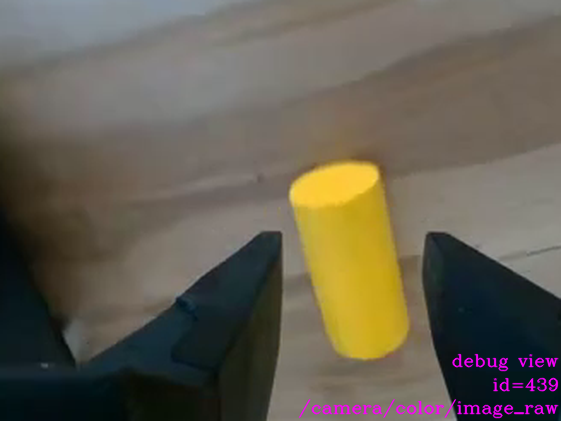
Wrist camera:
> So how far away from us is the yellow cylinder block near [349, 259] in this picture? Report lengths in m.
0.178 m
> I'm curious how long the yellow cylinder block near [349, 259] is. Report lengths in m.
0.068 m
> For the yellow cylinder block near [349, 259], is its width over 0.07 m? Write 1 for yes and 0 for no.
0
